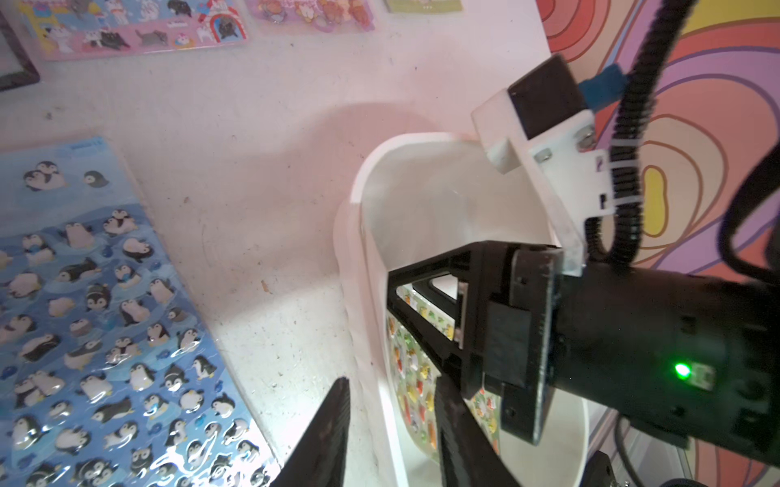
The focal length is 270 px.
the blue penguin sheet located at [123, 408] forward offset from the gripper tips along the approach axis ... 0.02m
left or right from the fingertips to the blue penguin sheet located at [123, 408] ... left
